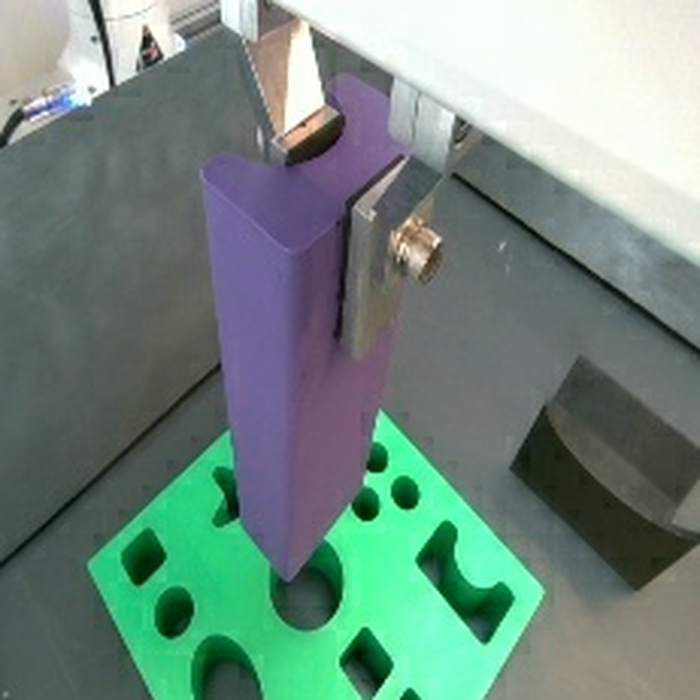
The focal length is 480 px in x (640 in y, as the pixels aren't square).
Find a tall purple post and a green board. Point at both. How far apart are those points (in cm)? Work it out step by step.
Tall purple post: at (301, 413), depth ≈ 15.3 cm
Green board: at (419, 607), depth ≈ 32.3 cm
Gap in the image plane ≈ 13.2 cm
Depth gap = 32.3 − 15.3 = 17.0 cm
Straight-line distance = √(gap in the image plane² + depth gap²) = √(13.2² + 17.0²) = 21.5 cm
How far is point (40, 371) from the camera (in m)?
0.38
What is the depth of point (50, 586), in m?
0.38
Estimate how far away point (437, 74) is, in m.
0.07
